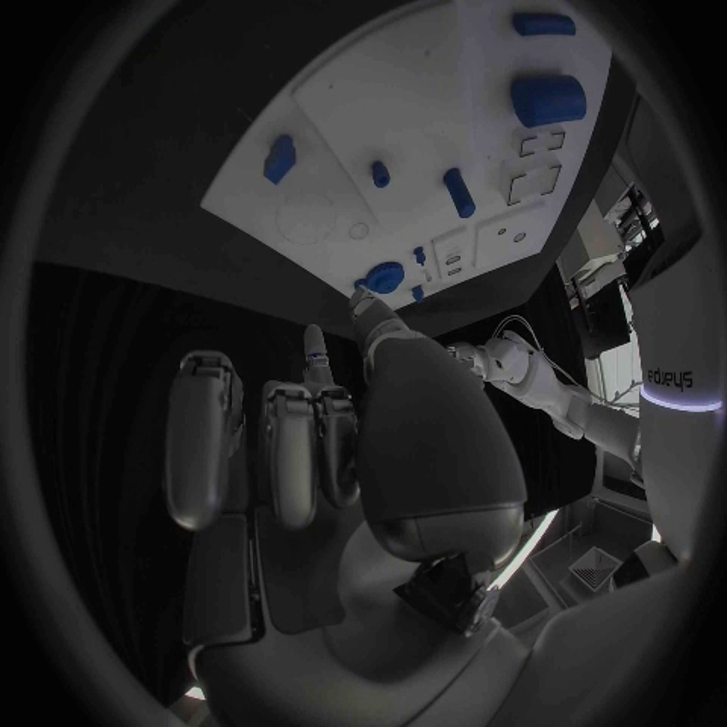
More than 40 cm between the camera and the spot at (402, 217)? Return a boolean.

false

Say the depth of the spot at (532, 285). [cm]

about 45.5 cm

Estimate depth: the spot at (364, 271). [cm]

about 29.0 cm

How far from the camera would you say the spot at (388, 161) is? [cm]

about 13.0 cm

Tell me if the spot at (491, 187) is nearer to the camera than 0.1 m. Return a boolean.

false

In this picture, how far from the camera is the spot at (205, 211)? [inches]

about 5.4 in

